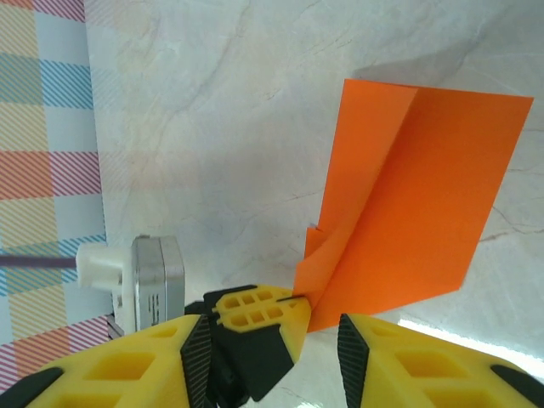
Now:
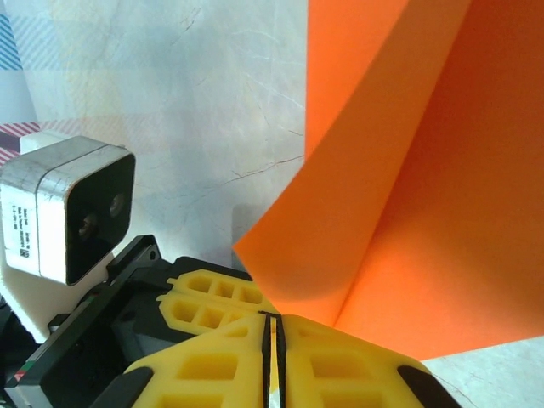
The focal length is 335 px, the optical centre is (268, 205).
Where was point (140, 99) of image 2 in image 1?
[217, 140]
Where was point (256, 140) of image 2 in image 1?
[311, 172]
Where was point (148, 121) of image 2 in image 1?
[221, 156]
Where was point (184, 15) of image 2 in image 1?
[267, 91]
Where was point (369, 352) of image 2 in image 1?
on the gripper
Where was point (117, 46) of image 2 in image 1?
[203, 102]
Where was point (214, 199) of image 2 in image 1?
[272, 213]
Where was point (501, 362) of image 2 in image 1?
[460, 301]
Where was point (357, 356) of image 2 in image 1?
on the gripper
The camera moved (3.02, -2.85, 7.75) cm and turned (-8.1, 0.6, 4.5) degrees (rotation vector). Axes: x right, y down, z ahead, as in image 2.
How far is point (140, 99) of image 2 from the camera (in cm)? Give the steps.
Match in image 1: (217, 140)
Lens distortion: small
Corrected for the turn = (217, 140) rotated by (8.1, -0.6, -4.5) degrees = (204, 94)
Parallax in x = 204 − 140 = 64 px
Pixels from centre = 204 − 268 = -64 px
Depth = (focal length × move right − pixels from centre × move ahead) ÷ parallax = (335 × 3.02 − (-64) × 7.75) ÷ 64 = (1011.7 − (-496)) ÷ 64 = 1507.7 ÷ 64 = 23.6 cm
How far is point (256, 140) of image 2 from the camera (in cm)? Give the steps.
Match in image 1: (311, 172)
Lens distortion: small
Corrected for the turn = (311, 172) rotated by (8.1, -0.6, -4.5) degrees = (304, 120)
Parallax in x = 304 − 256 = 48 px
Pixels from centre = 304 − 268 = 36 px
Depth = (focal length × move right − pixels from centre × move ahead) ÷ parallax = (335 × 3.02 − 36 × 7.75) ÷ 48 = (1011.7 − 279) ÷ 48 = 732.7 ÷ 48 = 15.3 cm
